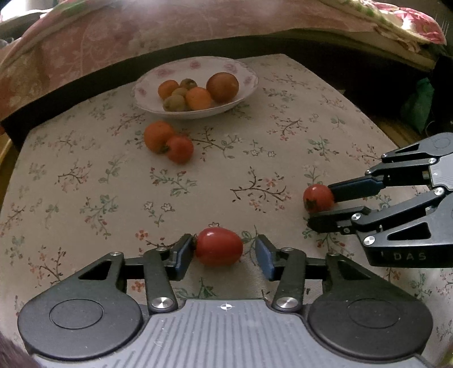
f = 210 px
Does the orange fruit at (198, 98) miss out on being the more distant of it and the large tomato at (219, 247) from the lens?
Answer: no
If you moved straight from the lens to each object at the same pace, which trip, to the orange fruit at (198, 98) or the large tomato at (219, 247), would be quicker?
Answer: the large tomato
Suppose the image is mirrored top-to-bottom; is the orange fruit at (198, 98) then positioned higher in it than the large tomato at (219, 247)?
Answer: no
